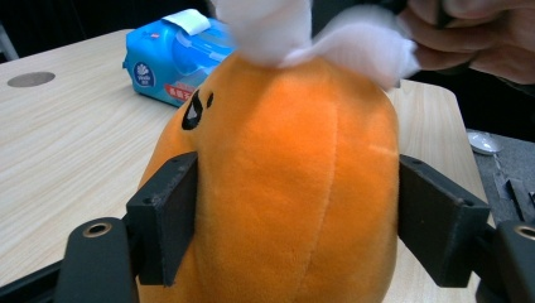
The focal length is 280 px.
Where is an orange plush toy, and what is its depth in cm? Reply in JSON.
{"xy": [287, 123], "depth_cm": 7.3}
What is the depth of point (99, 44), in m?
0.47
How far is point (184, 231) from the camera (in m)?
0.08
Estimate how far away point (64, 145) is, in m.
0.25
